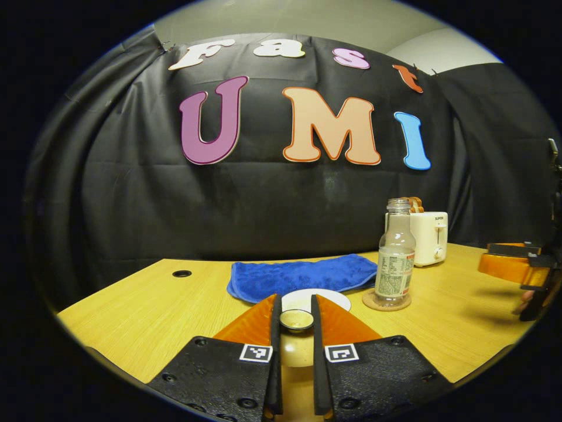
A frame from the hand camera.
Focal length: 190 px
### depth check: the spot at pixel (x=189, y=290) beyond the spot at pixel (x=254, y=102)?
no

### How much greater is the camera distance to the spot at pixel (x=284, y=106) than to the spot at pixel (x=229, y=275)? Use a full sentence.
Relative to the camera, the spot at pixel (x=284, y=106) is deeper than the spot at pixel (x=229, y=275) by 9.6 cm.

### Camera-to-spot at pixel (x=295, y=213) range? Use a full sentence.
The range from the camera to the spot at pixel (x=295, y=213) is 56.0 cm.

### How far away from the viewer does the spot at pixel (x=421, y=299) sit? Use a full sentence.
Seen from the camera, the spot at pixel (x=421, y=299) lies at a depth of 22.3 cm.

### How far apart are the spot at pixel (x=295, y=213) and the spot at pixel (x=189, y=290) in real space, point to point? Use a full sentence.
A straight line from the spot at pixel (x=295, y=213) to the spot at pixel (x=189, y=290) would be 37.7 cm long.

### Is the spot at pixel (x=160, y=231) less than 30 cm away from where the picture was taken?
no

